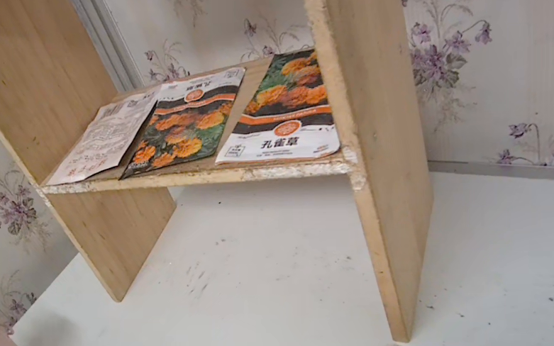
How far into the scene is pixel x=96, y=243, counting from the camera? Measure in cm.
approx. 62.2 cm
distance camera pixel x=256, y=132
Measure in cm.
approx. 45.9 cm
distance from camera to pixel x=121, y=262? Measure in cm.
approx. 66.7 cm
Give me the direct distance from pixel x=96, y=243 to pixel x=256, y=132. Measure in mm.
approx. 305 mm
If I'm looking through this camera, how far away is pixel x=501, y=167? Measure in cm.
approx. 68.1 cm
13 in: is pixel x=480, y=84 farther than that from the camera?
yes
